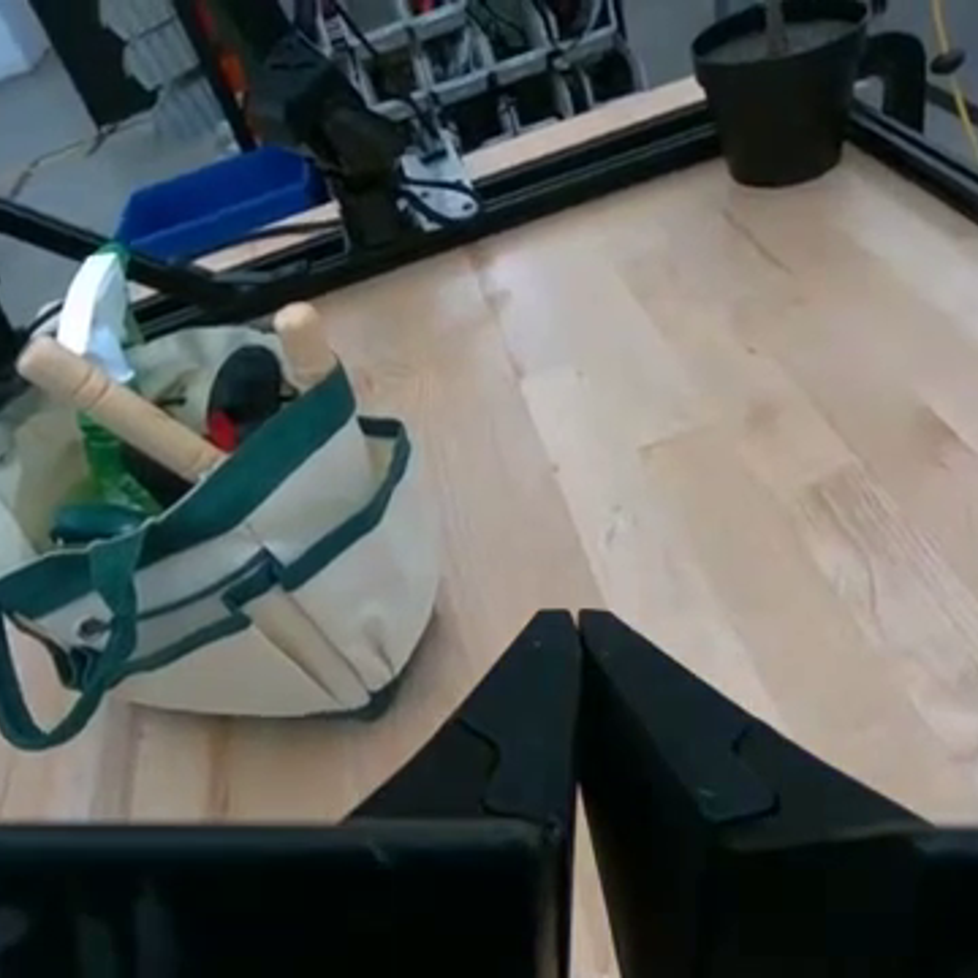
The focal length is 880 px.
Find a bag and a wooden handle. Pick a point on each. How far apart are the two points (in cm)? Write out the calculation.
Bag: pixel (245, 609), depth ≈ 32.2 cm
Wooden handle: pixel (311, 362), depth ≈ 32.2 cm
Offset across the image ≈ 9.4 cm
Depth offset = 32.2 − 32.2 = 0.0 cm
Straight-line distance = √(offset across the image² + depth offset²) = √(9.4² + 0.0²) = 9.4 cm
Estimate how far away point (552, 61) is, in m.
2.226
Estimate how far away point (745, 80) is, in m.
0.593
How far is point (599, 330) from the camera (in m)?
0.577
